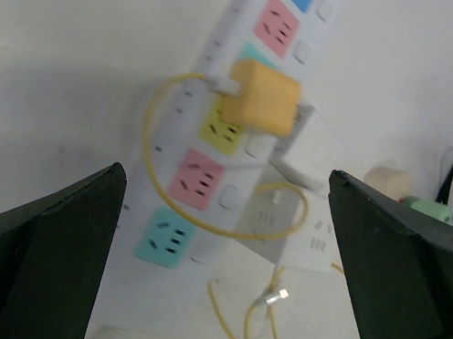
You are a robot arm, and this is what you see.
<question>Would moving the gripper right in the camera's view bring it closer to the white adapter @ column 309, row 250?</question>
<answer>yes</answer>
<question>If a banner gradually covered the image from the bottom up, which of the white power strip @ column 276, row 21 or the yellow plug @ column 264, row 106 would be hidden first?</question>
<answer>the yellow plug</answer>
<question>Does a leftward nudge carry the white adapter @ column 309, row 250 toward the centre or away from the centre of the image?</question>
<answer>toward the centre</answer>
